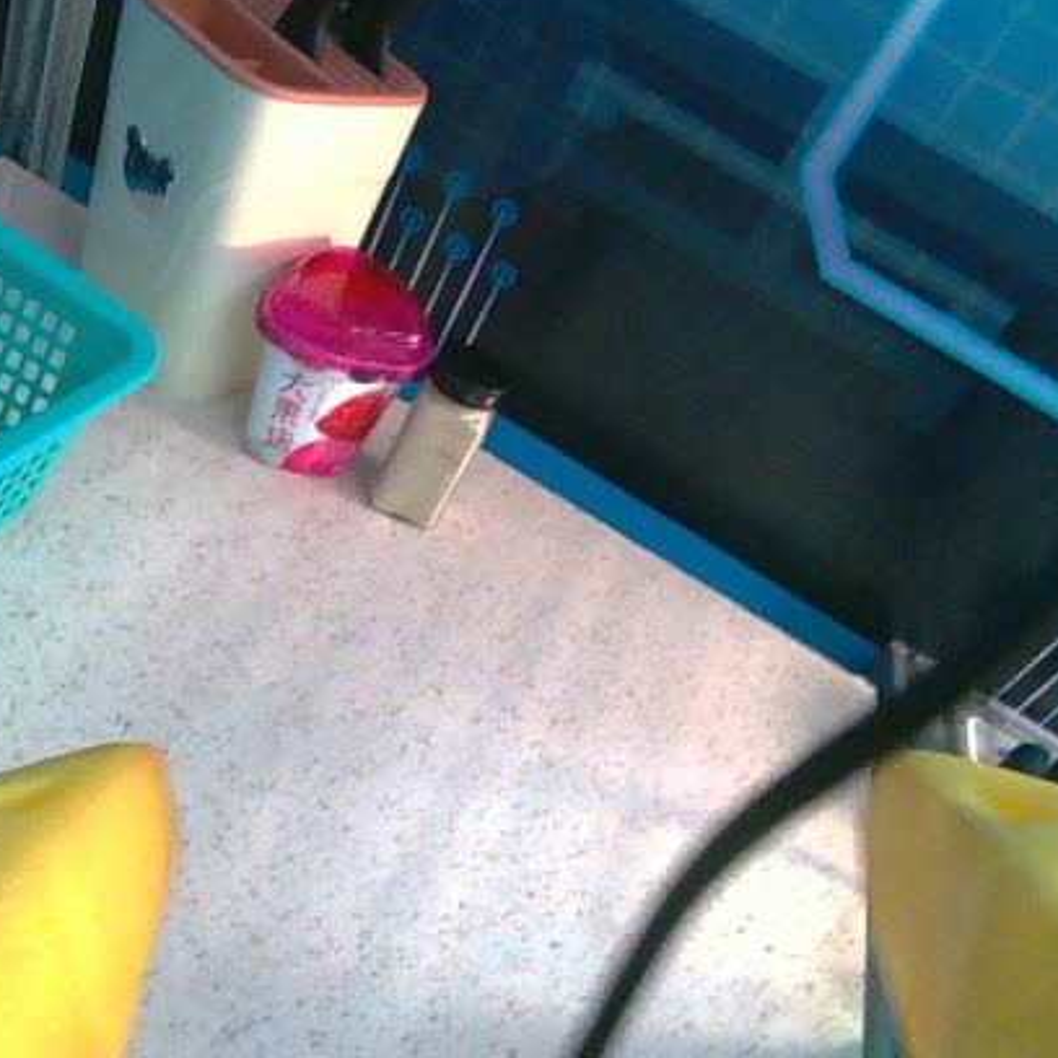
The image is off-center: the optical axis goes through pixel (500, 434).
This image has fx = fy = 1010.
<question>position of the pink-lidded cup wrt camera, x forward, y left, z up, units centimetres?</question>
<answer>(52.1, 7.8, 5.2)</answer>
